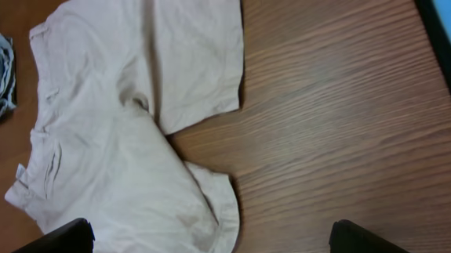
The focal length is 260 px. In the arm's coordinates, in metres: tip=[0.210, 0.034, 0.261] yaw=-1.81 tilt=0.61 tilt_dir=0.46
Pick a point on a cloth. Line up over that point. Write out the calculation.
Cloth: at (139, 58)
Where the gripper would land: (294, 170)
Error right in the image ≈ -0.262 m
Error up in the image ≈ 0.189 m
Image right, in the arm's axes = (cos(yaw), sin(yaw)) = (cos(-1.81), sin(-1.81)) = (-0.237, -0.972)
Image up, in the arm's axes = (-sin(yaw), cos(yaw)) = (0.972, -0.237)
Move = error right · image right + error up · image up = -0.262 · (-0.237, -0.972) + 0.189 · (0.972, -0.237) = (0.246, 0.210) m
New position = tip + move = (0.210, 0.034) + (0.246, 0.210) = (0.456, 0.244) m
Length of the move = √(0.246² + 0.210²) = 0.323 m
Already lined up (within 0.02 m)? 0.323 ≥ 0.02, so no
